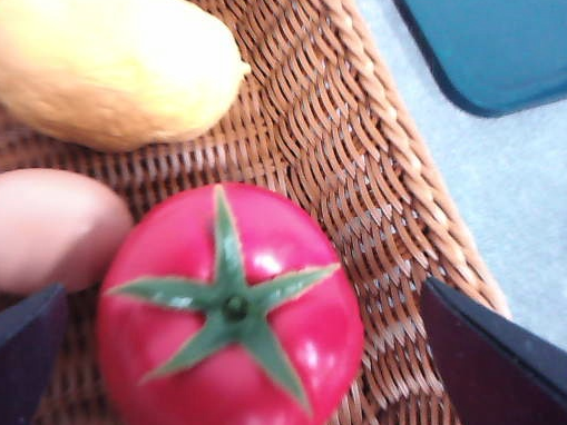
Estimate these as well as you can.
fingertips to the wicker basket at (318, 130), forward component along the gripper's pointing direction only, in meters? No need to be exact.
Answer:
0.10
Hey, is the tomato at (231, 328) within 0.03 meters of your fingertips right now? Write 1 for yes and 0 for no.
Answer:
1
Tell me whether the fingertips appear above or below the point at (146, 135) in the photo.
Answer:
below
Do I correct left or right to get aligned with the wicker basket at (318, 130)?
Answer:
right
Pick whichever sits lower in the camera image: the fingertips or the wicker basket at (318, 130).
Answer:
the fingertips
